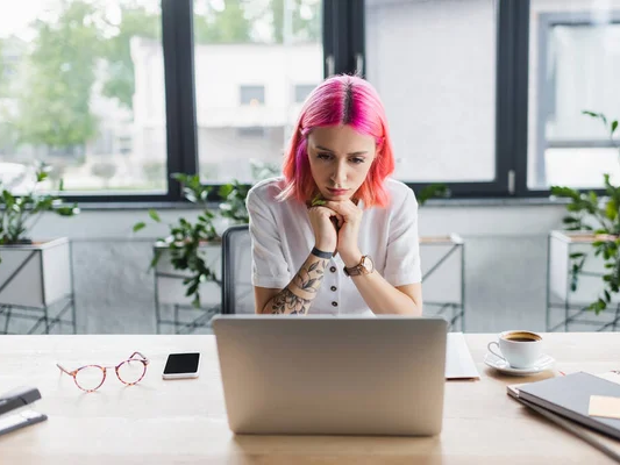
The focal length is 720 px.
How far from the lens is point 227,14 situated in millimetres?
3225

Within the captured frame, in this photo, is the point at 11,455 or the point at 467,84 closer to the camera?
the point at 11,455

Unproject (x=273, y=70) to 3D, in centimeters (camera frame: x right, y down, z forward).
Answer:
(-16, -73, 325)

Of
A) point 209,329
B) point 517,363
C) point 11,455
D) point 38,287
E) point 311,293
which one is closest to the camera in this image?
point 11,455

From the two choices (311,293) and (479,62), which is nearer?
(311,293)

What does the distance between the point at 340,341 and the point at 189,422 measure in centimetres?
31

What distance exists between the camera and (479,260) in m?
3.23

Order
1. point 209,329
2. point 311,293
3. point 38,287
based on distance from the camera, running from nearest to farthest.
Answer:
point 311,293 → point 38,287 → point 209,329

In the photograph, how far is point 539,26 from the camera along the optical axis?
3.14 m

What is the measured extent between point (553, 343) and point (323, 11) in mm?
2155

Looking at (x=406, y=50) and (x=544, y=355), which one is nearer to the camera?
(x=544, y=355)

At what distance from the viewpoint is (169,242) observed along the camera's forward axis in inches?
116

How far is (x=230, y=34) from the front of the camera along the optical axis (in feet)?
10.6

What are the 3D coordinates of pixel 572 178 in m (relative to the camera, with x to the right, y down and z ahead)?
(1.20, -0.25, 3.24)

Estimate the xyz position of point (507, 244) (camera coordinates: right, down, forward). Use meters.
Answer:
(0.89, 0.05, 3.21)

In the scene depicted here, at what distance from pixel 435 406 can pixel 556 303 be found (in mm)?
2425

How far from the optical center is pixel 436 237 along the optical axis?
3003 mm

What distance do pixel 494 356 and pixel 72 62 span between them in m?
2.57

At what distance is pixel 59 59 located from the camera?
3262 mm

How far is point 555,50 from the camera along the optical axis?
317 cm

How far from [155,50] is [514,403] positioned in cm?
258

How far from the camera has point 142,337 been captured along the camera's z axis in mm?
1552

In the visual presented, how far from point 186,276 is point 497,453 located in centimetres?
218
